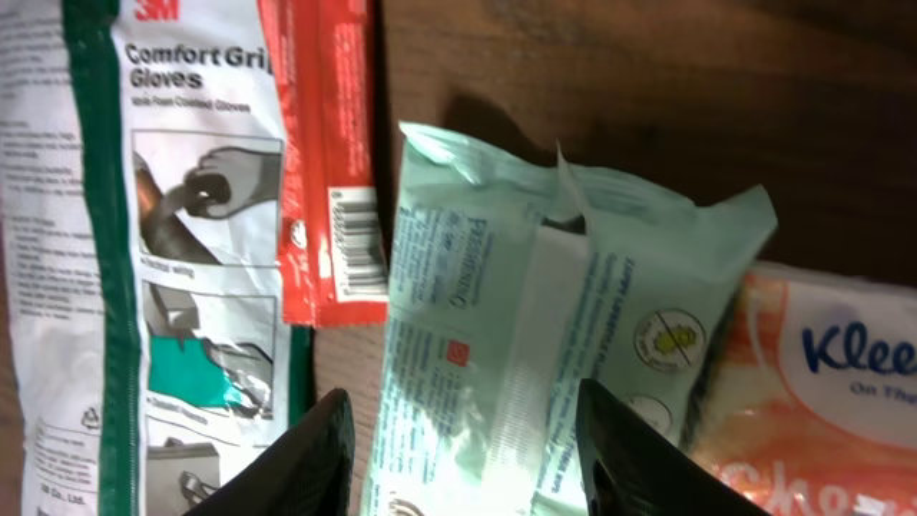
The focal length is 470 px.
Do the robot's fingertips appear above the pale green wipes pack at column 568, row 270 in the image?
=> No.
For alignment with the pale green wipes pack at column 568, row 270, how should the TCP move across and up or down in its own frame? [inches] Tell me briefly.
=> Shift 0.9 in to the right and 1.2 in up.
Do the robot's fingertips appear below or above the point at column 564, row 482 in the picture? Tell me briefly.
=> The robot's fingertips appear above the point at column 564, row 482 in the picture.
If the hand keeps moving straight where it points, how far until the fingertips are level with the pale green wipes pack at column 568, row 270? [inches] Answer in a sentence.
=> The forward distance from the fingertips along the approach axis to the pale green wipes pack at column 568, row 270 is 0.5 in.
